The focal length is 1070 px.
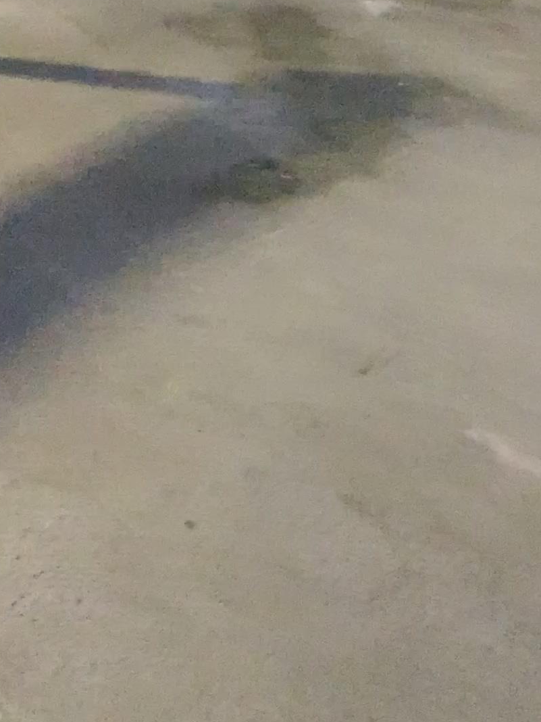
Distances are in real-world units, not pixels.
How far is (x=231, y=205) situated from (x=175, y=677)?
128 centimetres

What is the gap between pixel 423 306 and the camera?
2.28 metres

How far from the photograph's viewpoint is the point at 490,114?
10.0 ft

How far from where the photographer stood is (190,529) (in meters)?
1.78

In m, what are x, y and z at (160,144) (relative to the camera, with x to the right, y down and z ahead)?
(-0.29, -0.57, 2.77)

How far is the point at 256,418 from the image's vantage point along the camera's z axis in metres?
1.98

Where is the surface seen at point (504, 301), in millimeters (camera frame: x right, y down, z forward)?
(508, -128, 2314)

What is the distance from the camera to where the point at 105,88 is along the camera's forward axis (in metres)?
3.00

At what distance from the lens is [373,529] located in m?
1.79

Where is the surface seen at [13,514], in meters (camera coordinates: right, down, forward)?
(-0.42, 0.25, 1.78)

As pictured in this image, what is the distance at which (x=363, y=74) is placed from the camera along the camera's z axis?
10.6 feet

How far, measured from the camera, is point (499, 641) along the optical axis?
1636 millimetres

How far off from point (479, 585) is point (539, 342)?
26.3 inches

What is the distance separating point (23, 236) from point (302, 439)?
0.87 m

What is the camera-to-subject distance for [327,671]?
159 cm

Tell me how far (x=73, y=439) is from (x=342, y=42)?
1969 mm

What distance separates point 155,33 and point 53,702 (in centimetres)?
236
